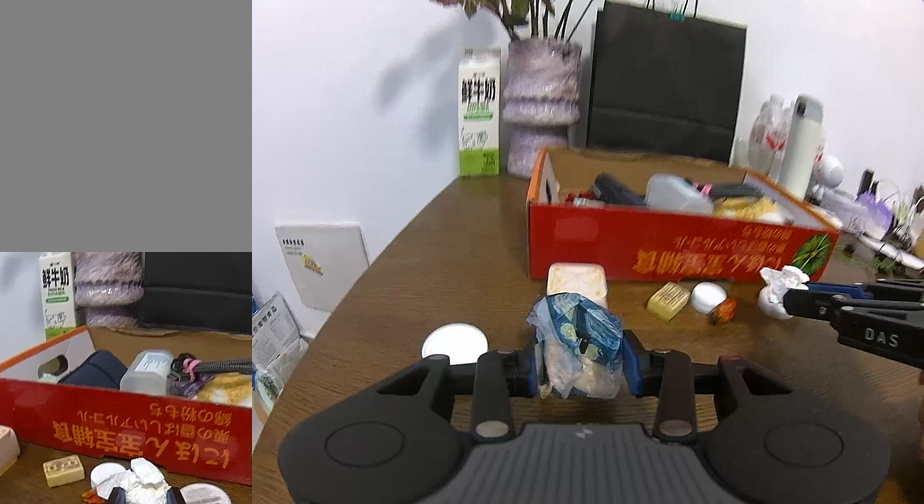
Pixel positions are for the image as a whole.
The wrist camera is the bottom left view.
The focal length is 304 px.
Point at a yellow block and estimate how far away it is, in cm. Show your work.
Position in the image: (64, 471)
Edges: (45, 476), (83, 466)
Span in the image = √((83 - 45)² + (476 - 466)²) = 39 px
Actual span ≈ 3.2 cm
Distance = focal length · actual span / span in the image = 304 · 3.2 / 39 = 24.9 cm
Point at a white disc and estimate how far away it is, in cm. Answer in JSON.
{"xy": [204, 496], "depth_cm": 20.8}
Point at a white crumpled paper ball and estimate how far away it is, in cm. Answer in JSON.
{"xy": [145, 492], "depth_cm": 14.3}
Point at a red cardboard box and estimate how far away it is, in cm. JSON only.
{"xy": [145, 431], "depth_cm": 23.1}
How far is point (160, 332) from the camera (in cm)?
41.9
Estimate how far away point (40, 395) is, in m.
0.25
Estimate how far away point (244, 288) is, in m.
0.41
